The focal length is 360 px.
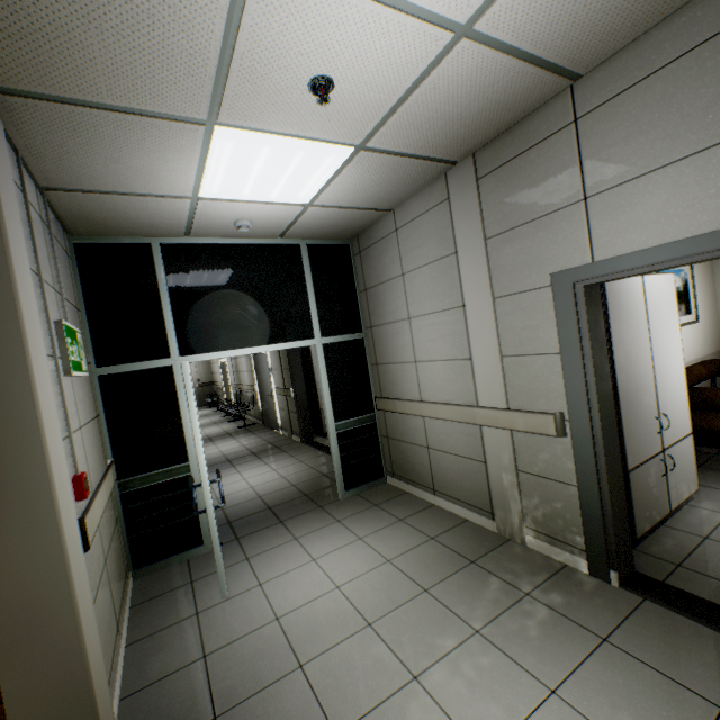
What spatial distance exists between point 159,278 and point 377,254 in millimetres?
2383

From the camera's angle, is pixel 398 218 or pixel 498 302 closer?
pixel 498 302

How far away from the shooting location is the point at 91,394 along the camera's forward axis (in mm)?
3143

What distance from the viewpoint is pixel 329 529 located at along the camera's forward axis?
3.85 m

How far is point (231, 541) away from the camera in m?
3.91

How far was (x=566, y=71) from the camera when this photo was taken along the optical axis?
83.4 inches

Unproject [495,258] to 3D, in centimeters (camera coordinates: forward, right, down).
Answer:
(292, 110, -83)

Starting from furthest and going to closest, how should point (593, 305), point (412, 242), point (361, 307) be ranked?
point (361, 307) → point (412, 242) → point (593, 305)

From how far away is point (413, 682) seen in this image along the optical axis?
2.00 m

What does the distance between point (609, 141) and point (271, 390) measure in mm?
8260

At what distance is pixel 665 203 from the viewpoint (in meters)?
1.95

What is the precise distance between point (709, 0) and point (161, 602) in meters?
5.19

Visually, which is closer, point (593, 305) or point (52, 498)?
point (52, 498)

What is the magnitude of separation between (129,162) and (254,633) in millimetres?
3301

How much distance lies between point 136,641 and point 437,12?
13.9 feet

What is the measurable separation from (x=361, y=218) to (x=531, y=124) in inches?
75.8

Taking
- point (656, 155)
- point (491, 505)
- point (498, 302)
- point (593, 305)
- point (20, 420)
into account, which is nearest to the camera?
point (20, 420)

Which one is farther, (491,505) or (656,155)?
(491,505)

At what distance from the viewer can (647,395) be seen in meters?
2.93

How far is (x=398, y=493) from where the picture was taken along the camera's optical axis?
4488 millimetres

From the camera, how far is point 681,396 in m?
3.24

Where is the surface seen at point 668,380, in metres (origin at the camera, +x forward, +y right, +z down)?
(3.13, 2.69, 0.18)

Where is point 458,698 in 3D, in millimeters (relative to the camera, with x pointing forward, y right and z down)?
(1880, 514, 1765)
